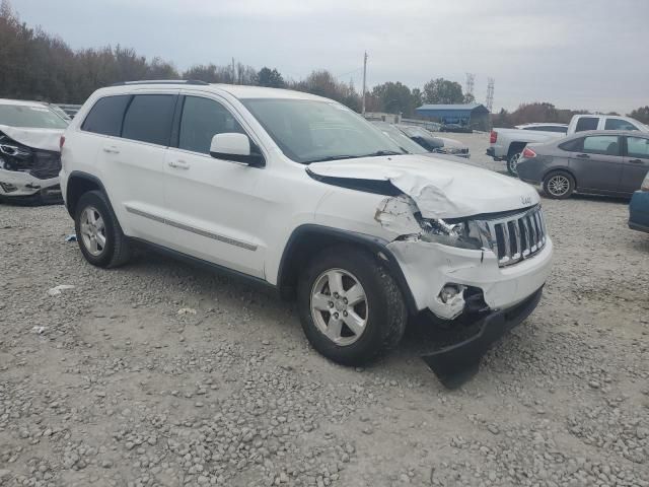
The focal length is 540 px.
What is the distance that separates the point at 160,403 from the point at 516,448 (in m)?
2.01

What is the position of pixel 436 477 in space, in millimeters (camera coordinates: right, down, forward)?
(545, 1137, 2613)

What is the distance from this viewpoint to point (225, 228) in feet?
13.4

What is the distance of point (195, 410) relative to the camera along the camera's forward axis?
3094mm

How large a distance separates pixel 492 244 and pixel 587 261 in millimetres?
3877

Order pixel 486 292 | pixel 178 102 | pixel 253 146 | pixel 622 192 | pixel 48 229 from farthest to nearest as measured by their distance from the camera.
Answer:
pixel 622 192 → pixel 48 229 → pixel 178 102 → pixel 253 146 → pixel 486 292

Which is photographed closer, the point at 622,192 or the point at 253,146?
the point at 253,146

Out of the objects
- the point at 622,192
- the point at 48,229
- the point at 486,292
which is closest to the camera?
the point at 486,292

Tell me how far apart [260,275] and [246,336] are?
50 centimetres

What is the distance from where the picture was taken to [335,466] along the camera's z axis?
2.67 meters

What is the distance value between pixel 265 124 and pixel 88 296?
89.1 inches

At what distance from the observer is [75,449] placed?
8.89ft

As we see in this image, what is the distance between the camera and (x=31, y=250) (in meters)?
6.18

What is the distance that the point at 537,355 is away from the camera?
3891 mm

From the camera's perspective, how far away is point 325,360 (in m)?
3.68

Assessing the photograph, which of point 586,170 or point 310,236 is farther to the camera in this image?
point 586,170

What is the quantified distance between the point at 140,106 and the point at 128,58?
50.0 m

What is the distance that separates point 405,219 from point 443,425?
1.19 m

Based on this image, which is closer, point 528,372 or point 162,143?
point 528,372

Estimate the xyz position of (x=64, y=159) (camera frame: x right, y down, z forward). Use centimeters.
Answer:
(-272, -88, 562)

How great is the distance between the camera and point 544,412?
318cm

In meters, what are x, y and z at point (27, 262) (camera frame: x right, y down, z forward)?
(-3.15, 0.20, 5.70)

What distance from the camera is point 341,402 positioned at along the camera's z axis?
3.21m
